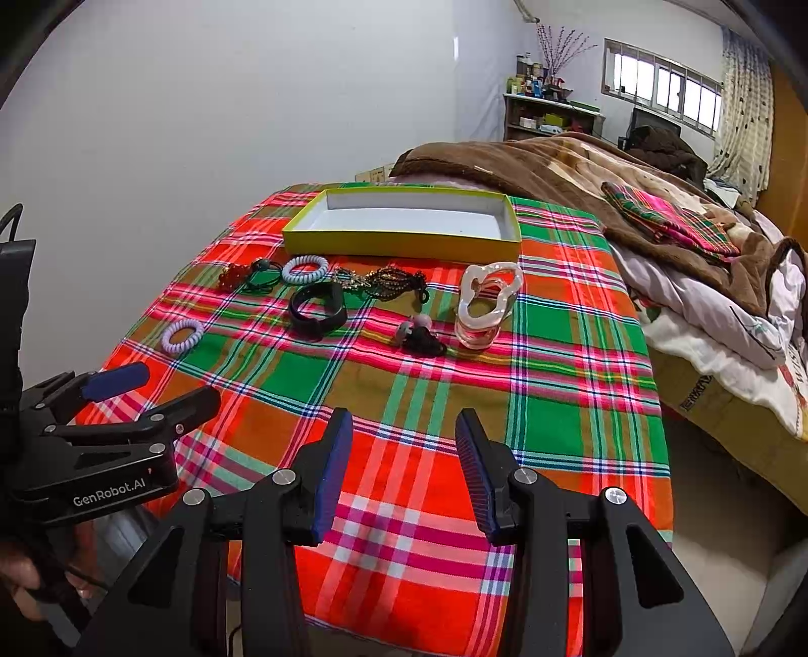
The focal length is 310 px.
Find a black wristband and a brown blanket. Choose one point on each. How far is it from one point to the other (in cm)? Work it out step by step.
Black wristband: pixel (326, 290), depth ≈ 30.0 cm
Brown blanket: pixel (565, 170), depth ≈ 66.4 cm
Difference in the image plane ≈ 65.8 cm
Depth difference = 66.4 − 30.0 = 36.4 cm
Total distance = √(difference in the image plane² + depth difference²) = √(65.8² + 36.4²) = 75.2 cm
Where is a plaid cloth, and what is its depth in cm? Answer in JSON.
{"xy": [405, 571], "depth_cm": 13.5}
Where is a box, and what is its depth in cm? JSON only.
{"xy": [402, 222], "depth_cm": 40.4}
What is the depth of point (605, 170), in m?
0.73
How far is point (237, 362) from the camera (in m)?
0.25
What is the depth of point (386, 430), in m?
0.20
